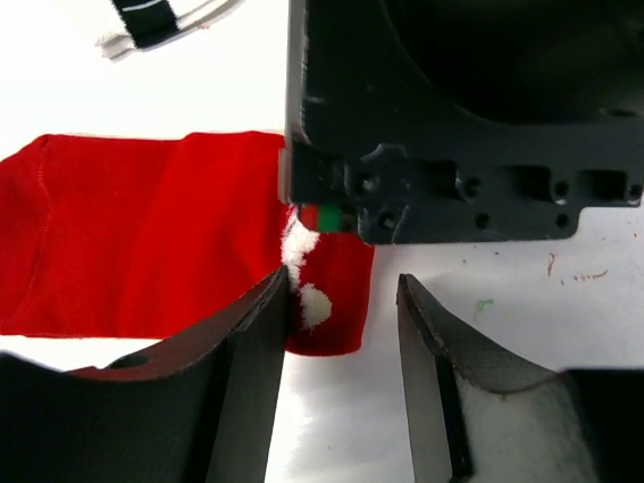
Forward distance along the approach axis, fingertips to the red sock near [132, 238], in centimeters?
approx. 2.3 centimeters
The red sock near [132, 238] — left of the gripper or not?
yes
